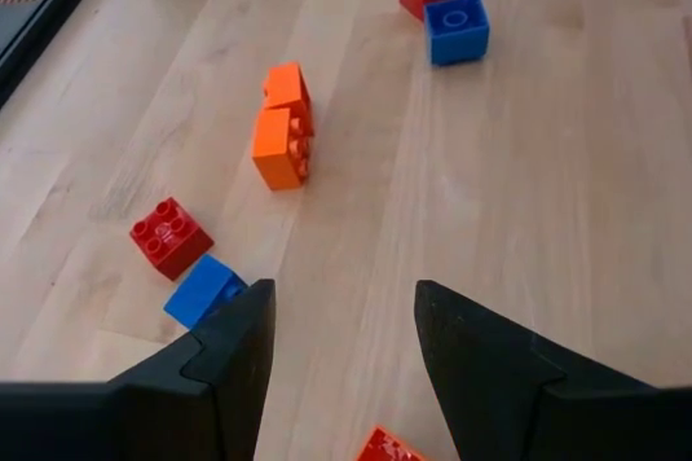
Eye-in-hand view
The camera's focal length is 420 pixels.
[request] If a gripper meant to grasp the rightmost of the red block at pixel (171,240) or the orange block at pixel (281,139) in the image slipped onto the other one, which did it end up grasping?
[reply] the red block
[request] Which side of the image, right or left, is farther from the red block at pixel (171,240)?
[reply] right
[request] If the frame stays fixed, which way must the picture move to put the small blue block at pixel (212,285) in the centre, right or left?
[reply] right
